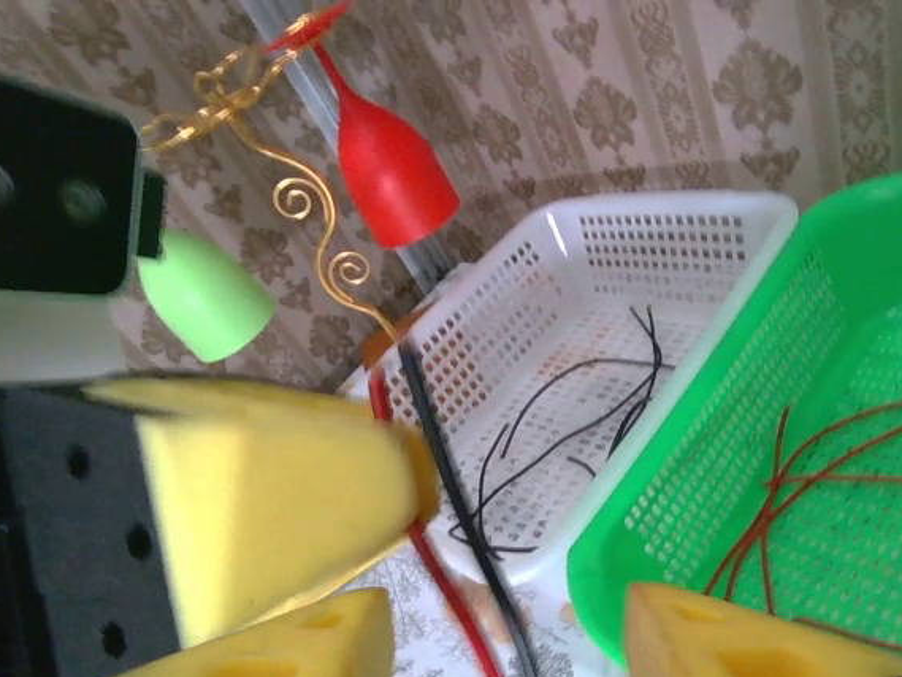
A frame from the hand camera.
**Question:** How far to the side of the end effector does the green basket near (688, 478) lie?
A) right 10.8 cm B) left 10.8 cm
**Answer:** A)

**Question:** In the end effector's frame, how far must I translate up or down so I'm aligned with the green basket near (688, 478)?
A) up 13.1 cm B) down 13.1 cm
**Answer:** B)

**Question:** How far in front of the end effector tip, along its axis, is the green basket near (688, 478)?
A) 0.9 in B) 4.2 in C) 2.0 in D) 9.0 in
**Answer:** D)

